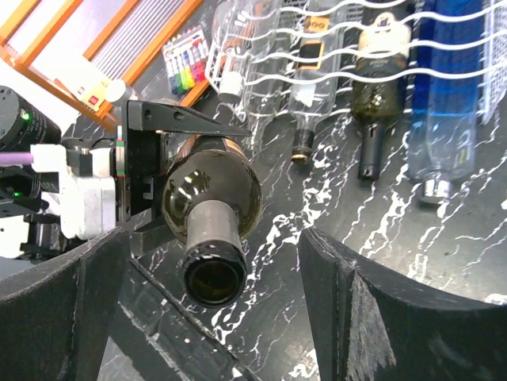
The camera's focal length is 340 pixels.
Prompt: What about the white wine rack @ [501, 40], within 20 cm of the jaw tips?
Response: No

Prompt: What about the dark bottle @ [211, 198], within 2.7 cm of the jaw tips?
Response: No

